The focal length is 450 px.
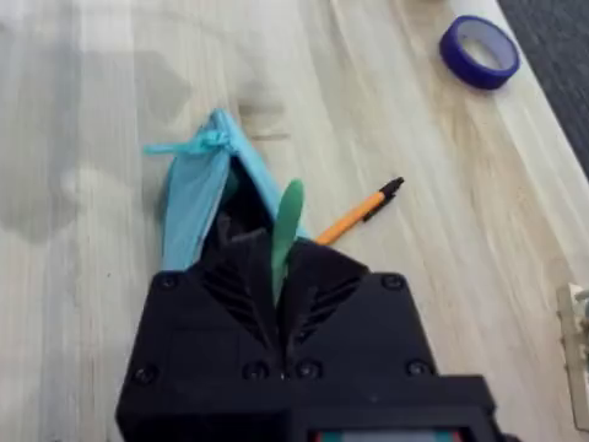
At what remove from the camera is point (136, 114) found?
14.94 inches

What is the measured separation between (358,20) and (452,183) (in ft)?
0.74

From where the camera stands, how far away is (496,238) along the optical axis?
0.45 m

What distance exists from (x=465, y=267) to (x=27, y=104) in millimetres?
404

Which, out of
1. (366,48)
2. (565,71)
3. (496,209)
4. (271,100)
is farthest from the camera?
(565,71)

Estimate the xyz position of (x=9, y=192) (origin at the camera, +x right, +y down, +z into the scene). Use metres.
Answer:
(-0.207, -0.021, 0.318)

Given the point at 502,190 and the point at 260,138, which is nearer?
the point at 260,138

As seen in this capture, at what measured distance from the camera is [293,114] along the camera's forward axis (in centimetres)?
43.6

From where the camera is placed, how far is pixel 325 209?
0.40m

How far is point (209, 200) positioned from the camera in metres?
0.27

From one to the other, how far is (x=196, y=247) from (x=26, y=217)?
15.0cm

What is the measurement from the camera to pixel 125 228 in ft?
1.10

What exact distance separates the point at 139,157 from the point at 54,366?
168 mm

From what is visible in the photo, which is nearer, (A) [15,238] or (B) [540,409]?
(A) [15,238]

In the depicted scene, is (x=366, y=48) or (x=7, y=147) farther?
(x=366, y=48)

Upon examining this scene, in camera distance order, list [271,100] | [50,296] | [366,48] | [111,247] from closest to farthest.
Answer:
[50,296]
[111,247]
[271,100]
[366,48]

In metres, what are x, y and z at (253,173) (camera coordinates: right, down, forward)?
(-0.026, -0.030, 0.281)

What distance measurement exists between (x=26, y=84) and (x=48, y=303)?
7.42 inches

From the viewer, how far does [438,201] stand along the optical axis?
0.45m

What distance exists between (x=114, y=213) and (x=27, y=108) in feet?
0.38

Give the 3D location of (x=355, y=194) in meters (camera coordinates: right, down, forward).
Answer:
(0.056, -0.025, 0.418)

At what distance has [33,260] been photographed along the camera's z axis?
30.4 cm

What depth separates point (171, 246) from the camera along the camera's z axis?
0.29m
